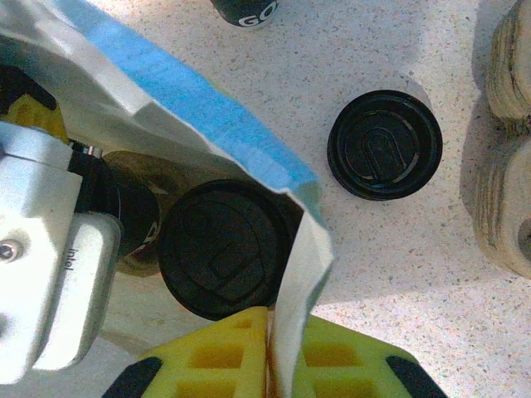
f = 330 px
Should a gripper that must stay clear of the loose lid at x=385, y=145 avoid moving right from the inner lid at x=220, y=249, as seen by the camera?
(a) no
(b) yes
(b) yes
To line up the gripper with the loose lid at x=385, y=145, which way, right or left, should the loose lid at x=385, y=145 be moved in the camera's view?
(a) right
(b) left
(b) left
